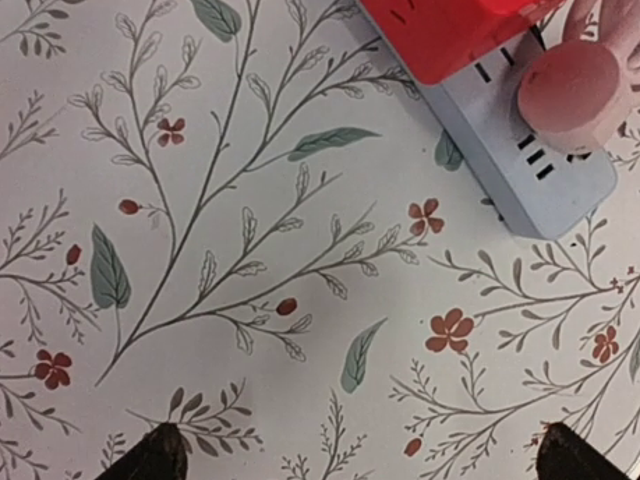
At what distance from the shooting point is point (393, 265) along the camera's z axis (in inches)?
7.03

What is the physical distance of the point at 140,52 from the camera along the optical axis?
172mm

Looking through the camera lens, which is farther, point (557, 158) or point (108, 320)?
point (108, 320)

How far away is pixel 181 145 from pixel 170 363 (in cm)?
8.3

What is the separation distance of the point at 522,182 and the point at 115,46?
0.545 ft

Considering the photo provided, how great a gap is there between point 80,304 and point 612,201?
22.9cm

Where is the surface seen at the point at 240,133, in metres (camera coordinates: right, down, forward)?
(-0.030, -0.040, 0.175)

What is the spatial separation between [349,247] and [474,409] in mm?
86

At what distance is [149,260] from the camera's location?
174 mm

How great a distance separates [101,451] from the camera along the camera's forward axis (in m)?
0.175

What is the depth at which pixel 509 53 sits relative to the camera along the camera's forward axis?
151 millimetres

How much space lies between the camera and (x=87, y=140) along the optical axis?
172 millimetres

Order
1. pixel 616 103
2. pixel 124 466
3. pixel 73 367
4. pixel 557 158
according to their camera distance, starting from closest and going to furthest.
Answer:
pixel 124 466 → pixel 616 103 → pixel 557 158 → pixel 73 367

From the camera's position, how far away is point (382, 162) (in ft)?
0.582

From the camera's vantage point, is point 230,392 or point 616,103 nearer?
point 616,103

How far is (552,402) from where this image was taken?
0.183 metres

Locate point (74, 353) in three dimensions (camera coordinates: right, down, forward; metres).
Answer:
(-0.100, 0.047, 0.174)

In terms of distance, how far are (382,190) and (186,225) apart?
0.247 ft

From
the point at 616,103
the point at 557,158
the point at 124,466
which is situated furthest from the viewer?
the point at 557,158

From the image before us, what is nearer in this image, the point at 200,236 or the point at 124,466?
the point at 124,466

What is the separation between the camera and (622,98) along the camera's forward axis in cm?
11.8

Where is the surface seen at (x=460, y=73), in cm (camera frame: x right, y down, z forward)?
(4.8, -5.7, 15.1)

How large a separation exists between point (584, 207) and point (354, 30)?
0.112 meters
